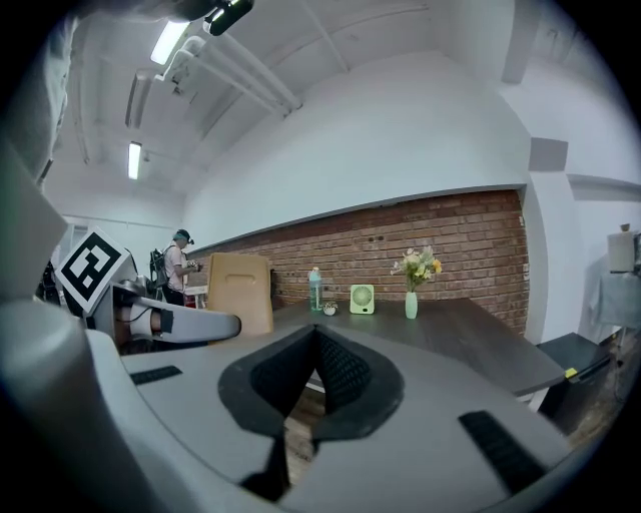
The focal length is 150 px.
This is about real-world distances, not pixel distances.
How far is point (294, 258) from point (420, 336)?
1.132m

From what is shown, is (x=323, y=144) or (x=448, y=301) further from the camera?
(x=323, y=144)

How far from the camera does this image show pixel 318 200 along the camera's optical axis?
3.683 ft

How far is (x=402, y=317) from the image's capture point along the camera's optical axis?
0.664 meters

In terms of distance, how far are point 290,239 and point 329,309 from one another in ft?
2.667

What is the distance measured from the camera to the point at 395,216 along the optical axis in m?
0.974

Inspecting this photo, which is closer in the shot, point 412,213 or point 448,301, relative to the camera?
point 448,301

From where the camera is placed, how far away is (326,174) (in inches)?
43.48

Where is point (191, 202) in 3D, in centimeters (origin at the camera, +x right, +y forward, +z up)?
(-302.1, 283.6, 118.1)

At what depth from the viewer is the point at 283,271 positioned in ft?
4.723

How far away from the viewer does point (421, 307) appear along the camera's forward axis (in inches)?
29.57

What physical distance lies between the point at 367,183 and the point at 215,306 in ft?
3.447

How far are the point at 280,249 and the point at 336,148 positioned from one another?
40.81 inches

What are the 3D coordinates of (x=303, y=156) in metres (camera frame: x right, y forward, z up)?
(-0.144, 1.220, 0.864)

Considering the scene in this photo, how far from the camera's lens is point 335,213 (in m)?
1.111

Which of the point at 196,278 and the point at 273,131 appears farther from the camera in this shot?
the point at 196,278

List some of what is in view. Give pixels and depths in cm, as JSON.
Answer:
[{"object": "tan box", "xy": [240, 294], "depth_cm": 17.5}]

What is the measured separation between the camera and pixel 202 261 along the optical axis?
2.501m
